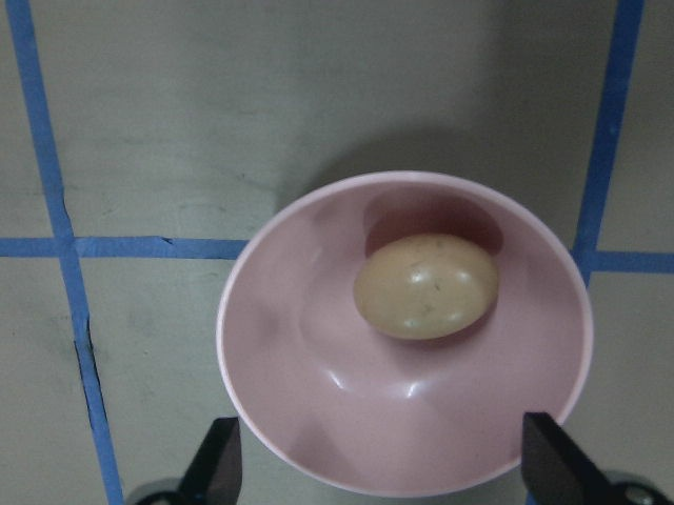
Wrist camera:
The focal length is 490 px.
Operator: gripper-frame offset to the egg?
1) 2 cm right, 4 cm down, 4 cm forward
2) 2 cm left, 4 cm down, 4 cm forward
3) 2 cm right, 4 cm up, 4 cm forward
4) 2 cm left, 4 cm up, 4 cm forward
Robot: 3) 2 cm right, 4 cm up, 4 cm forward
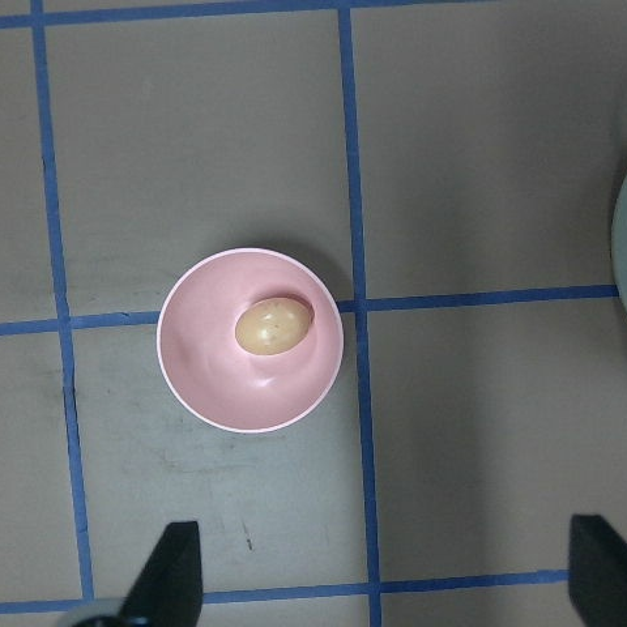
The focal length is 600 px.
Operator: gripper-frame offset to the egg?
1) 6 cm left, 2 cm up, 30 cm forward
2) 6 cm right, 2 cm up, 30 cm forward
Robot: 1) 6 cm left, 2 cm up, 30 cm forward
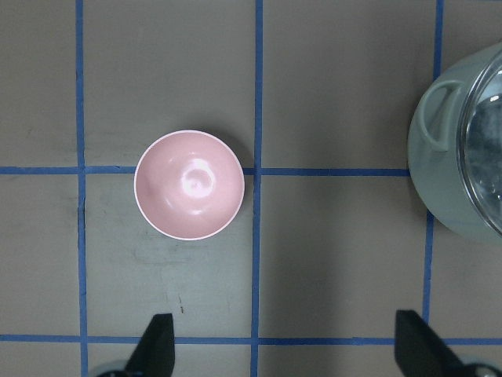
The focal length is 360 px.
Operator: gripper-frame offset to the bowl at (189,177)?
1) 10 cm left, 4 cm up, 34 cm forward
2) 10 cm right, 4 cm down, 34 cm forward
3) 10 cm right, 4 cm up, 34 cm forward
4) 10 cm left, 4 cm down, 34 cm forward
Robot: 1) 10 cm left, 4 cm up, 34 cm forward
